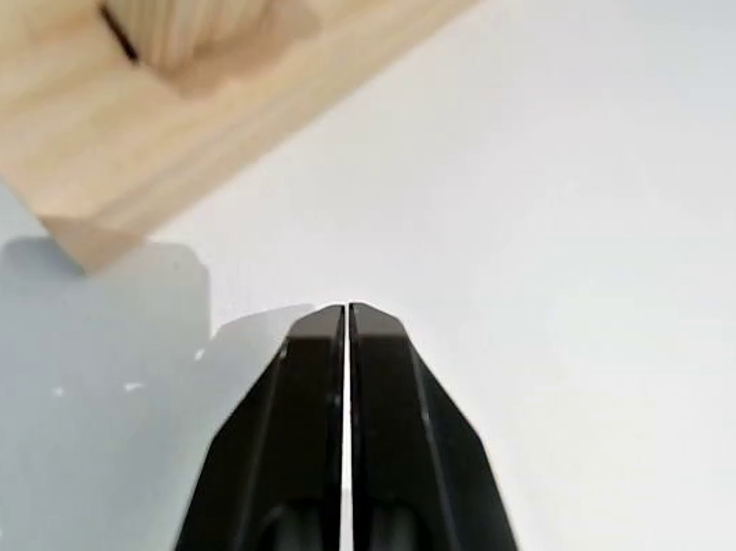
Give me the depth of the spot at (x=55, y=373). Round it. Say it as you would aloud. four inches
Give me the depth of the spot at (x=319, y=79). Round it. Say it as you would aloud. five inches
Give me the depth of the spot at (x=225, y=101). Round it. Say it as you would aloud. four inches
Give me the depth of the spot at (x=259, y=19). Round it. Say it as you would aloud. five inches
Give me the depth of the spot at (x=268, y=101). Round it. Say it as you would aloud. five inches
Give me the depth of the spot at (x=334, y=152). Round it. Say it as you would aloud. five inches
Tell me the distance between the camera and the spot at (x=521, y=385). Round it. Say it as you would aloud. six inches
